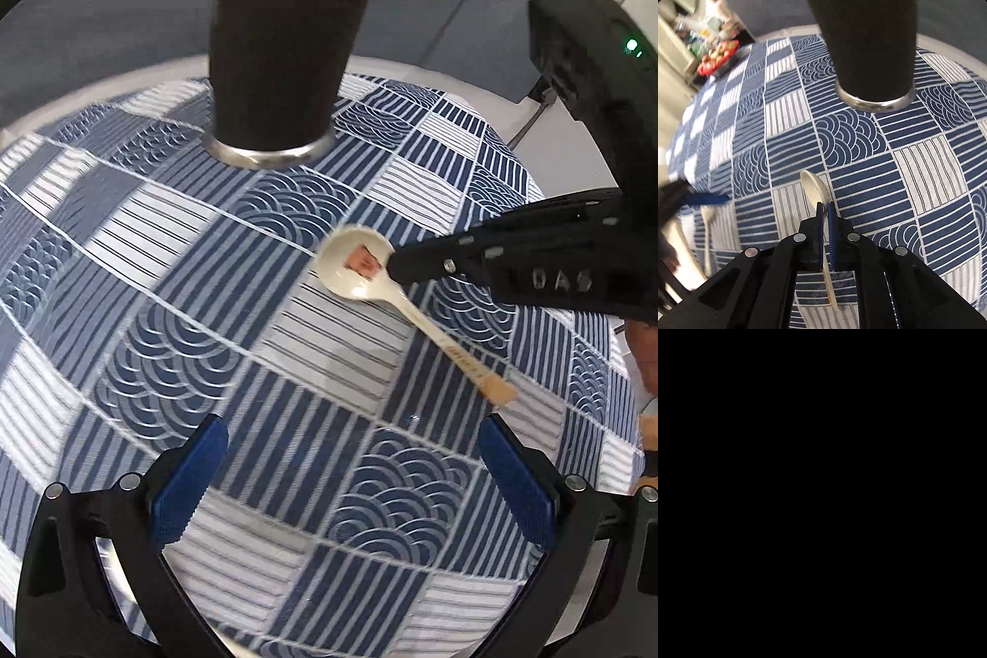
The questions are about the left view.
depth at pixel (465,558) ... 0.148 m.
distance camera to pixel (460,467) ... 0.172 m.
pixel (582,158) ↔ pixel (460,467) distance ... 0.627 m.
distance from pixel (141,226) to pixel (475,559) ... 0.324 m.
dist pixel (448,468) to pixel (465,558) ... 0.069 m.
